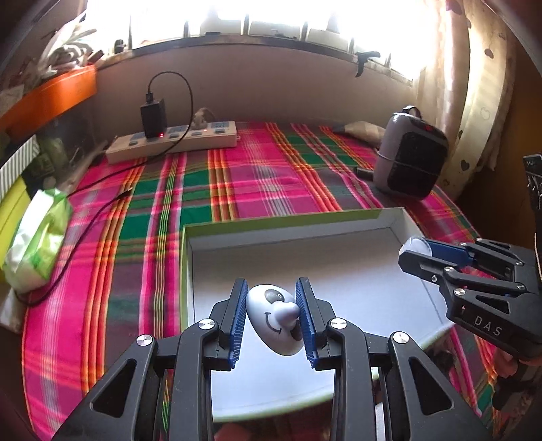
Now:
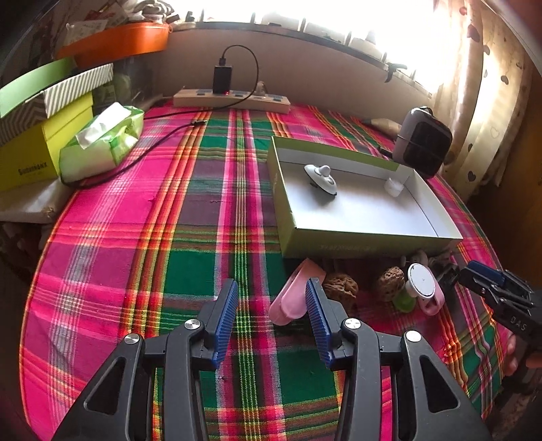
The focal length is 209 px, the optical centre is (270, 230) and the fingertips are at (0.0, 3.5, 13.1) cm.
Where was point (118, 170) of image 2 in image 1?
[51, 284]
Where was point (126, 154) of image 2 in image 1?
[54, 261]
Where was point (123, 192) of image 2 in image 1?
[58, 317]
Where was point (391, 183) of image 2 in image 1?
[371, 234]
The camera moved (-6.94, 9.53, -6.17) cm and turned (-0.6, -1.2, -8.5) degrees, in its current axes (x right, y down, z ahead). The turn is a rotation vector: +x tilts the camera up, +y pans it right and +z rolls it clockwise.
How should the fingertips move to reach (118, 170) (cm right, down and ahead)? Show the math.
In image 1: (51, 284)
Lens distortion: too large to triangulate
Depth: about 19.9 cm
Right of the camera: about -18.8 cm
Down from the camera: about -7.4 cm
Offset = (right, down, depth) - fingertips = (-18.8, -7.4, 19.9) - (0.0, 3.5, 13.1) = (-18.8, -10.9, 6.8) cm
Between the fingers? no
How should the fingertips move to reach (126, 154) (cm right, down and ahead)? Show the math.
In image 1: (54, 261)
Lens distortion: too large to triangulate
Depth: about 21.2 cm
Right of the camera: about -18.8 cm
Down from the camera: about -10.0 cm
Offset = (right, down, depth) - fingertips = (-18.8, -10.0, 21.2) - (0.0, 3.5, 13.1) = (-18.8, -13.5, 8.1) cm
Between the fingers? no
